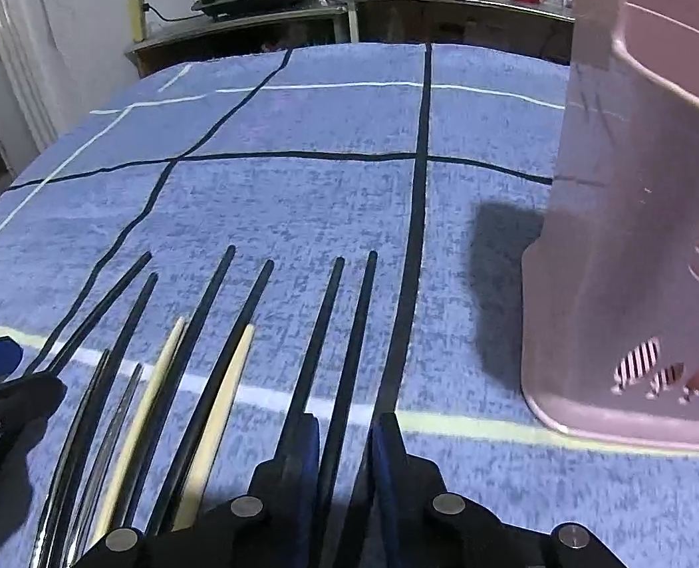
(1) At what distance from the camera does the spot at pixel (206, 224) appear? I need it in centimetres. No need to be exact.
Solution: About 21 centimetres.
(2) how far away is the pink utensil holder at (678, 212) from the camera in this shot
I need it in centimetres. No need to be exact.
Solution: About 6 centimetres.
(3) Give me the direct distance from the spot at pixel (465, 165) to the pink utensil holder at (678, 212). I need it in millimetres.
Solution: About 170 millimetres.
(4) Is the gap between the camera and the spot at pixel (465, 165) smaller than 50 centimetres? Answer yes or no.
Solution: Yes.
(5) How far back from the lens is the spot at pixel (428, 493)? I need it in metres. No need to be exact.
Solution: About 0.08 metres.
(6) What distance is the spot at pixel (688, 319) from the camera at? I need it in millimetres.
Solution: About 75 millimetres.
